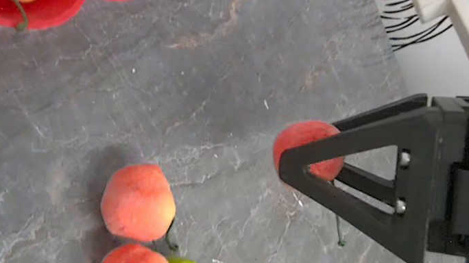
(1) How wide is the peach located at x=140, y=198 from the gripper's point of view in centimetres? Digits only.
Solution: 4.0
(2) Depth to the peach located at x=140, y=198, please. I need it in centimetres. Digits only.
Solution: 25.5
